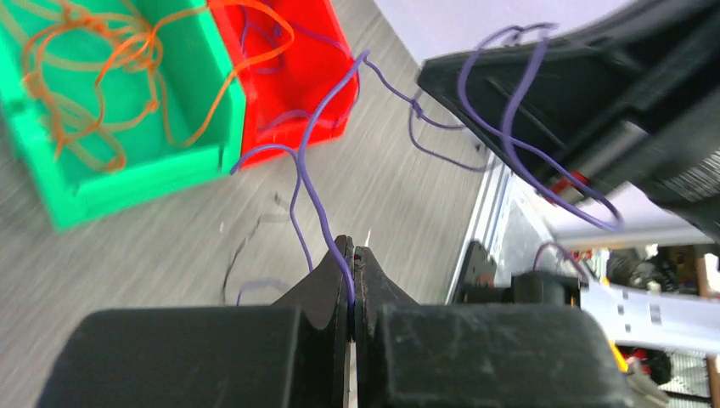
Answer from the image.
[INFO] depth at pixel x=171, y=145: 28.5 cm
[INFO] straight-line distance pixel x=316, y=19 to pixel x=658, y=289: 336.9 cm
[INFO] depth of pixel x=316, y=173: 37.9 cm
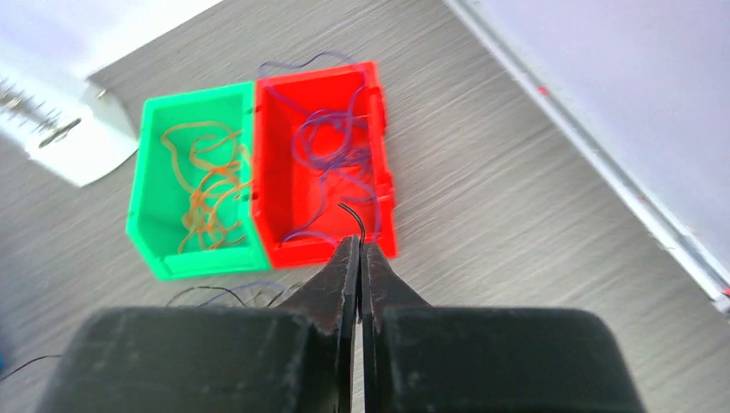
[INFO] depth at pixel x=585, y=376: 3.1 cm
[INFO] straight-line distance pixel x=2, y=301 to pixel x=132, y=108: 27.1 cm
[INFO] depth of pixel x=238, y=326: 3.3 cm
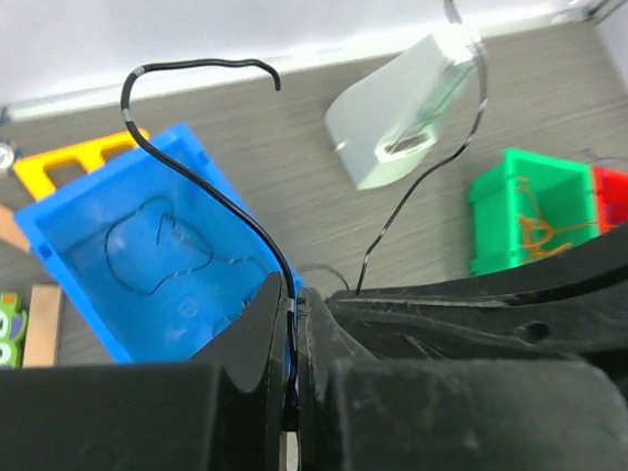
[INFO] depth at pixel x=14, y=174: 45.6 cm
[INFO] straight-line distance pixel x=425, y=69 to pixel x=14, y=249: 41.3 cm
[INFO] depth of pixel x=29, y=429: 3.1 cm
